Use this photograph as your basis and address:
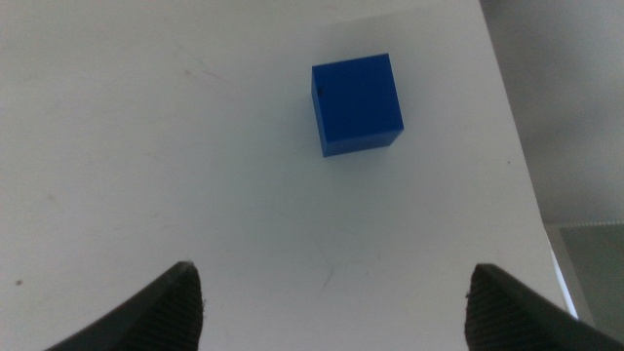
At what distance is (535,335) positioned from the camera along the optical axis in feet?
0.280

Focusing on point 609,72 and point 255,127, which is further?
point 609,72

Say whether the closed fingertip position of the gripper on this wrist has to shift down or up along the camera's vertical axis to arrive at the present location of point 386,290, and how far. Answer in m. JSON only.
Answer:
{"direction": "down", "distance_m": 0.045}

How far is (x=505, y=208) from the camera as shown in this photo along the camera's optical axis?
310mm

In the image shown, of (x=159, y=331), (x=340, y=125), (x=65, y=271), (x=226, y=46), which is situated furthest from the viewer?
(x=226, y=46)

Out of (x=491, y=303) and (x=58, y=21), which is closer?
(x=491, y=303)

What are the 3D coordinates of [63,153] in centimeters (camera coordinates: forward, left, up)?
(31.3, 17.1, 1.7)

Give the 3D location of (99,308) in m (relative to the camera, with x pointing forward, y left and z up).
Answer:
(0.296, 0.138, -0.088)

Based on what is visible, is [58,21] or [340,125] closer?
[340,125]

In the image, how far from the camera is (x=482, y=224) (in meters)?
0.308

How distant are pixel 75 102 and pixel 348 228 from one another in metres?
0.216

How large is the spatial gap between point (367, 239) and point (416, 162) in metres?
0.065

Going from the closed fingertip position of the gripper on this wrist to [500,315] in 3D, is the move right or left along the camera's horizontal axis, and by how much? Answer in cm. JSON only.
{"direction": "right", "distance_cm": 3.6}

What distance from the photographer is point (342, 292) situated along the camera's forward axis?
0.300 metres

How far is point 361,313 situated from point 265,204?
3.89 inches

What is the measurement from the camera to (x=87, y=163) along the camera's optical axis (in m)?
0.312

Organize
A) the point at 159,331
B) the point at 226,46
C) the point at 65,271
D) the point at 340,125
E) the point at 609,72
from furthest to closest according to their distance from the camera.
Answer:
the point at 609,72 > the point at 226,46 > the point at 65,271 > the point at 340,125 > the point at 159,331

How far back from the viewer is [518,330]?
0.092 meters

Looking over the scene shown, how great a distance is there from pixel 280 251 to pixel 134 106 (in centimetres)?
14.8

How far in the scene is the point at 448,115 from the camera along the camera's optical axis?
31.9cm

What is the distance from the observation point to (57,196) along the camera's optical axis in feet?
1.009

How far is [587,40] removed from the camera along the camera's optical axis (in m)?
0.409

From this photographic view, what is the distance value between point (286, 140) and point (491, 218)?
15.4cm

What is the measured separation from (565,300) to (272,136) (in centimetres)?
23.1

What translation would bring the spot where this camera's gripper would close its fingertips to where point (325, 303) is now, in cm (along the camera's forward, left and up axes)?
(18.0, -0.6, -5.3)

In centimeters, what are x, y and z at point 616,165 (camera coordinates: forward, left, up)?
(40.8, -28.8, 1.2)

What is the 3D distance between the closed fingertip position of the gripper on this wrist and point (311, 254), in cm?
18.6
